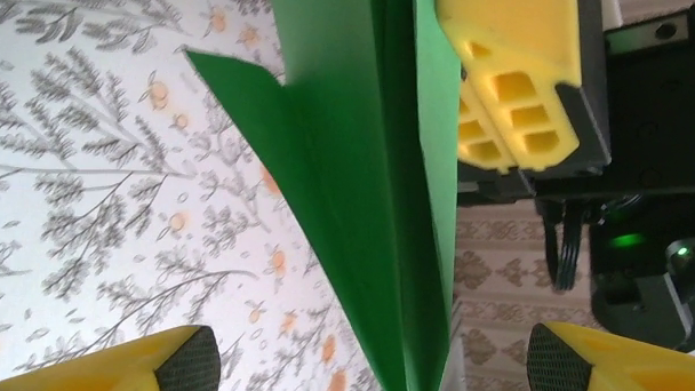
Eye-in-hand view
Using the camera on my hand, how far up or down is the bright-green paper @ x=356, y=137 from where I point? Tell me briefly.
Approximately 1.5 in up.
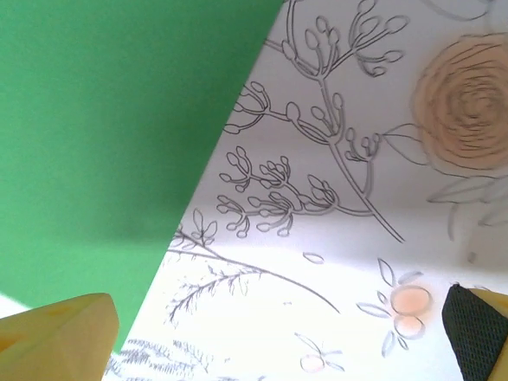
Using the camera on my hand, how far up or down is the green sheet @ x=125, y=65 from where I point? Tell me briefly.
Approximately 2.3 in up.
